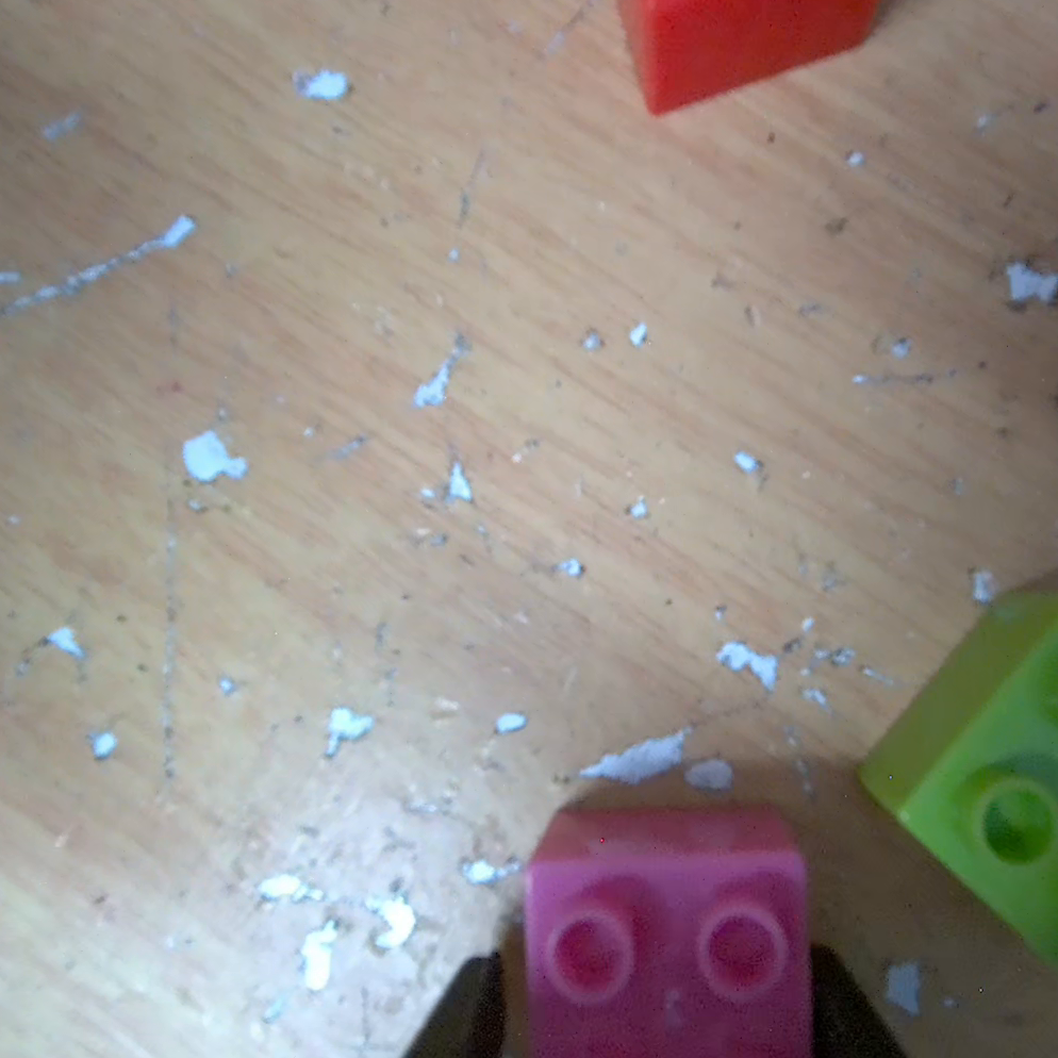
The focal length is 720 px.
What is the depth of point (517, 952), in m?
0.10
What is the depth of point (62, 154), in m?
0.10
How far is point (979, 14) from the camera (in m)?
0.10
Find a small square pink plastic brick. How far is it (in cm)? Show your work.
Location: (667, 894)
Edges: (528, 992), (810, 985)
Span in pixels = sqrt((810 - 528)^2 + (992 - 985)^2) = 282 px
True span: about 3.1 cm
Distance from the camera = focal length * true span / span in pixels = 720 * 3.1 / 282 = 7.9 cm
